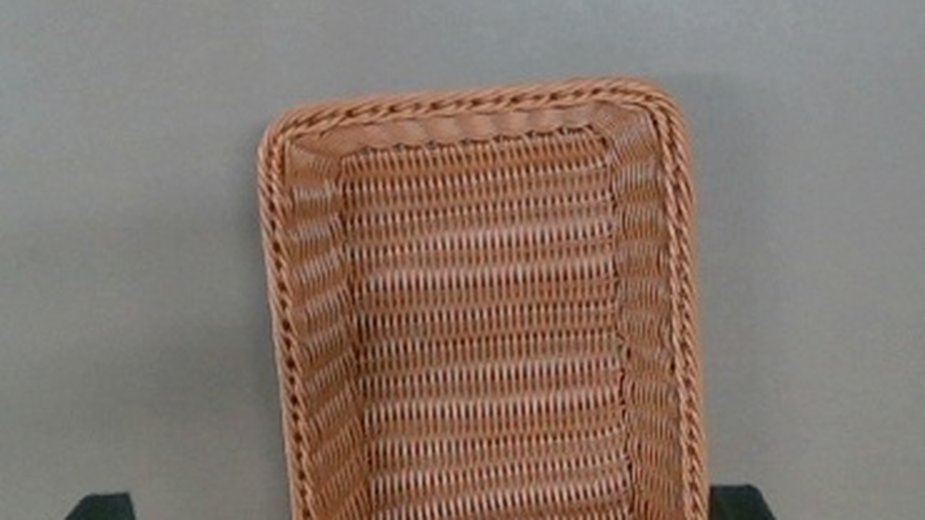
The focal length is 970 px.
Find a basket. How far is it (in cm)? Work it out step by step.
Location: (478, 251)
Edges: (283, 389), (697, 355)
Apparent span = √((697 - 283)² + (389 - 355)²) = 415 px
Physical span ≈ 23.9 cm
Distance from the camera = focal length × physical span / apparent span = 970 × 23.9 / 415 = 55.9 cm
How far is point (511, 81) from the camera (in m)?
0.599
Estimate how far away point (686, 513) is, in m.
0.567
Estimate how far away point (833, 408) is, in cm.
61.8
